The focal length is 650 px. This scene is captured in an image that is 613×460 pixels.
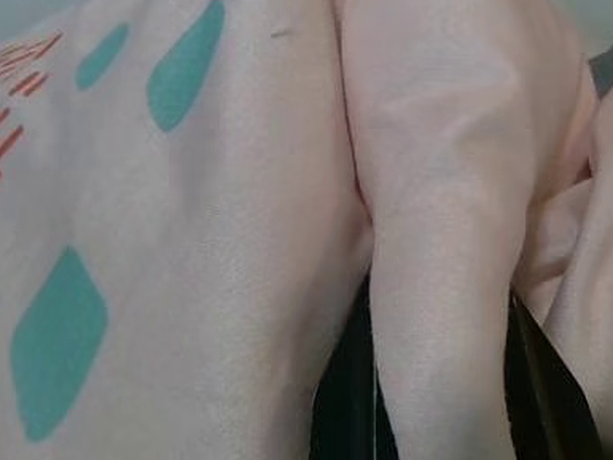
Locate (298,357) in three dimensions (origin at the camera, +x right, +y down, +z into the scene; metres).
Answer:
(-0.001, 0.016, 0.082)

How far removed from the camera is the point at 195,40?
0.367ft

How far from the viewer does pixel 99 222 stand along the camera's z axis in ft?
0.372

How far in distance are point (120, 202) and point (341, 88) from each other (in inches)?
1.64

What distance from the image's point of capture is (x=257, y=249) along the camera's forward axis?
0.276ft

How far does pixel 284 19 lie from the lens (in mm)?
99

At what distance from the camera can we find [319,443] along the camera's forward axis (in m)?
0.071

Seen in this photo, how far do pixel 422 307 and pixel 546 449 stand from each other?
0.019m

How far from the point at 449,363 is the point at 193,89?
6.3 cm

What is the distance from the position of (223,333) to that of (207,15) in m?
0.059

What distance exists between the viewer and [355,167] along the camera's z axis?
0.095 metres

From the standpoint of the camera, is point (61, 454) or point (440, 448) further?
point (61, 454)

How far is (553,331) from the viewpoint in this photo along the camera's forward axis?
0.295 feet

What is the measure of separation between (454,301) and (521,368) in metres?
0.012

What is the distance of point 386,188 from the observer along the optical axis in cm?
8.4

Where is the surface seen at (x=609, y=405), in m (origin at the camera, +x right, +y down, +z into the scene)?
(0.040, 0.023, 0.084)

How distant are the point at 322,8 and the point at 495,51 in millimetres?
30

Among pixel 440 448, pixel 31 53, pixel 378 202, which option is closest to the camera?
pixel 440 448

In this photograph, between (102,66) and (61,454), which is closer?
(61,454)

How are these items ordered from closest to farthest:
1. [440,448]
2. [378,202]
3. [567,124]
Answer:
1. [440,448]
2. [378,202]
3. [567,124]

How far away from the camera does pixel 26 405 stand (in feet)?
0.364

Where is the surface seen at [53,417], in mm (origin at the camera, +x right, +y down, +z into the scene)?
(-38, 28, 104)

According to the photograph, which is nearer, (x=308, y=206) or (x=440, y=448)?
(x=440, y=448)
